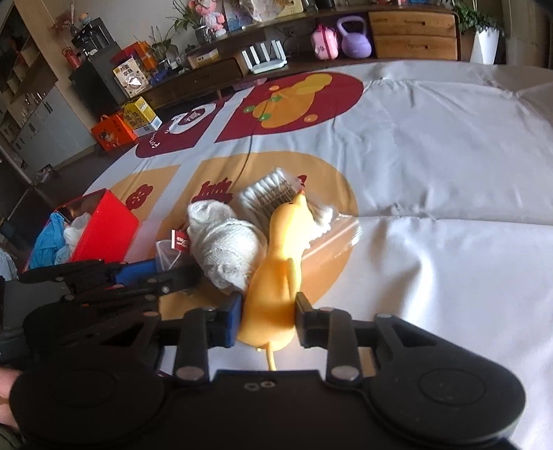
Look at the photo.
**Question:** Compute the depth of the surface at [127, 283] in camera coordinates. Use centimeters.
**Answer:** ~19.3 cm

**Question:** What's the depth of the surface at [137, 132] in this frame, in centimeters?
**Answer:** ~195.3 cm

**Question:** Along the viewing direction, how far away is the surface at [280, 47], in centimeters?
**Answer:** ~144.2 cm

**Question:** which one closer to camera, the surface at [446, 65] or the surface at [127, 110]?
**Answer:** the surface at [446, 65]

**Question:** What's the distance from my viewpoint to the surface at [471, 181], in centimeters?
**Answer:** ~19.5 cm

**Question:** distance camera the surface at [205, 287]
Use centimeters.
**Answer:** ~21.1 cm

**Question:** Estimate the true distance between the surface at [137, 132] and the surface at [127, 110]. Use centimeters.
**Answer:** ~24.8 cm

